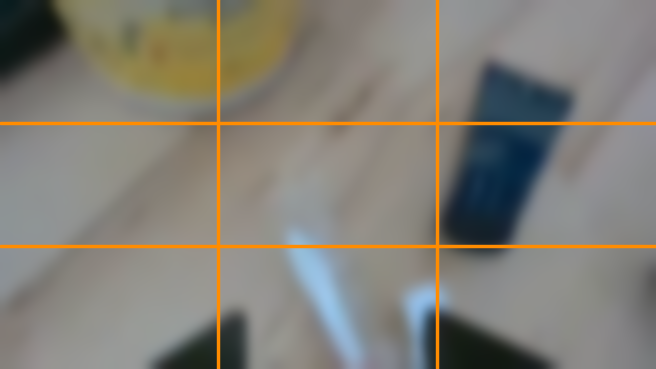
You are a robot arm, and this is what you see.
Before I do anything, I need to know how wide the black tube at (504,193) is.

Approx. 3.1 centimetres

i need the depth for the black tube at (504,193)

Approx. 17.2 centimetres

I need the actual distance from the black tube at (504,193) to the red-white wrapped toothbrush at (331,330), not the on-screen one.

Approx. 8.7 centimetres

